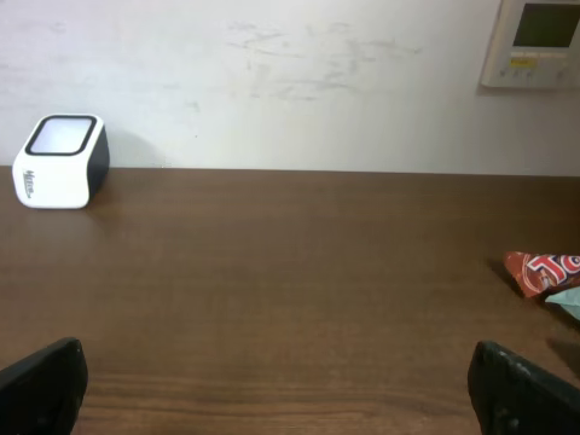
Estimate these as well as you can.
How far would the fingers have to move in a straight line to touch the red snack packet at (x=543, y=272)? approx 0.374 meters
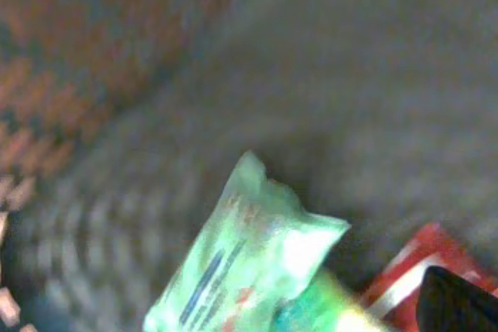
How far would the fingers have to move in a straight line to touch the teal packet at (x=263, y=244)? approx 0.175 meters
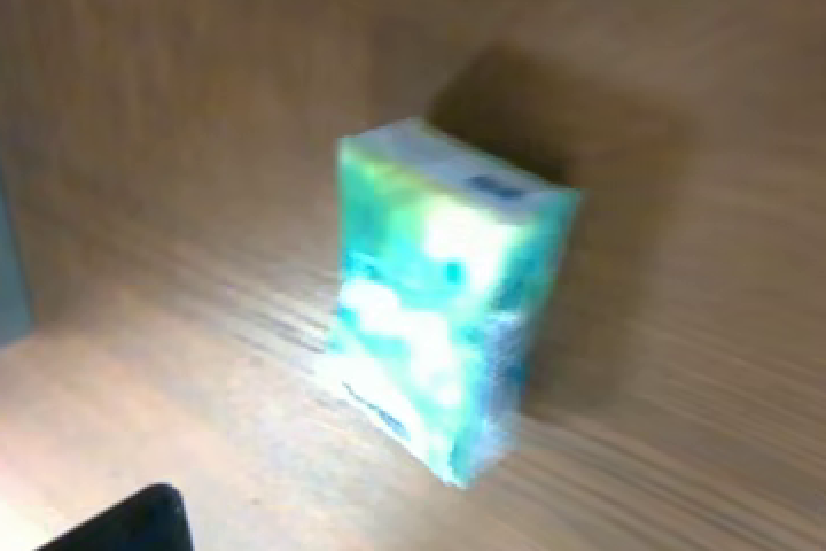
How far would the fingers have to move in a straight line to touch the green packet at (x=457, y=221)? approx 0.071 meters
